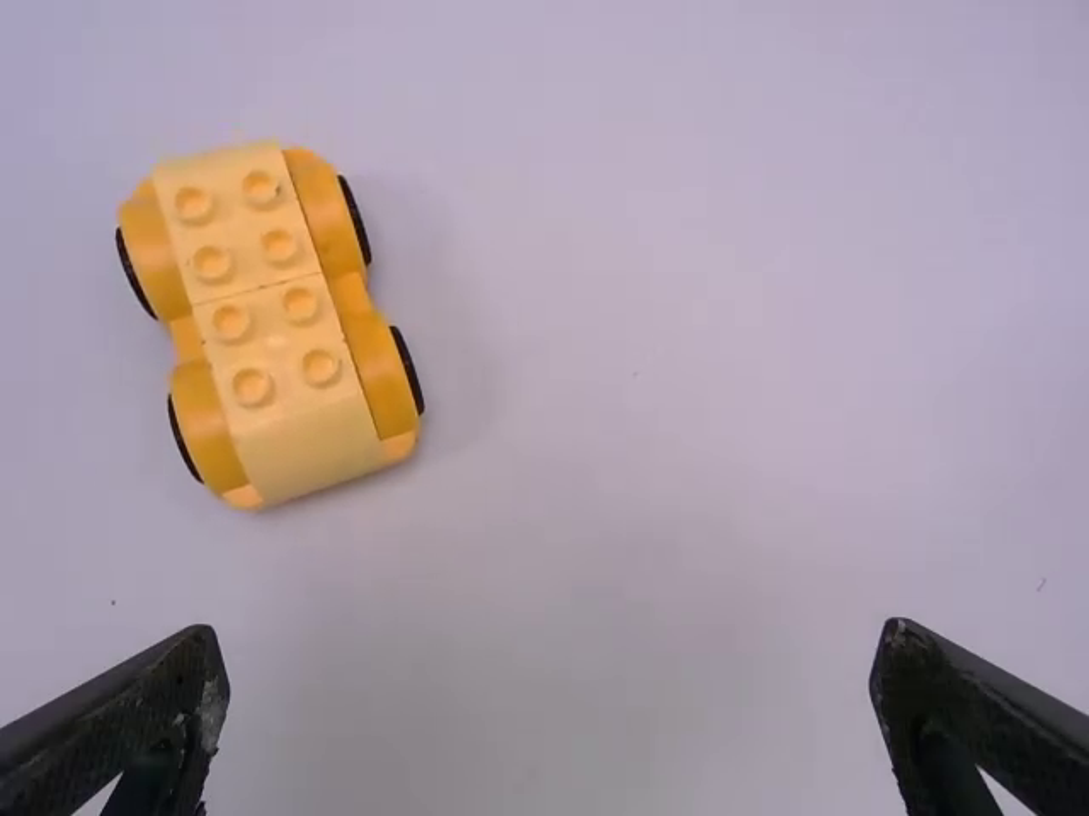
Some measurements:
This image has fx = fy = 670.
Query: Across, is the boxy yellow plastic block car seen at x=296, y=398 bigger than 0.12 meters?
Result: no
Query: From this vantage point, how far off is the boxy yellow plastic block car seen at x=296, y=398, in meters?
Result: 0.158
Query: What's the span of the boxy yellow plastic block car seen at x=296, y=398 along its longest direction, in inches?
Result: 3.5
